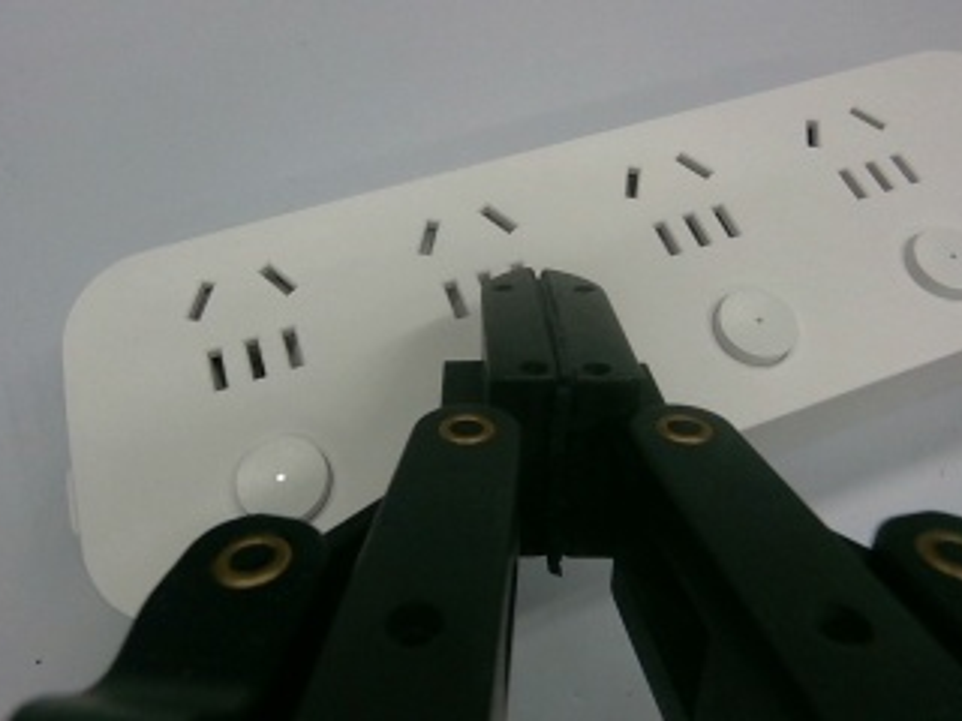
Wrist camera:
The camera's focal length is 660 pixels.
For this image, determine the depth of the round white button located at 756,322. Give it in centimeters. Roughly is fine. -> approx. 12 cm
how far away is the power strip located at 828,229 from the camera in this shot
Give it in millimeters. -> approx. 126 mm
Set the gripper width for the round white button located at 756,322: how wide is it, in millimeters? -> approx. 14 mm
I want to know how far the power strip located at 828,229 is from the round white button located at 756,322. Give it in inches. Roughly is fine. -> approx. 1 in
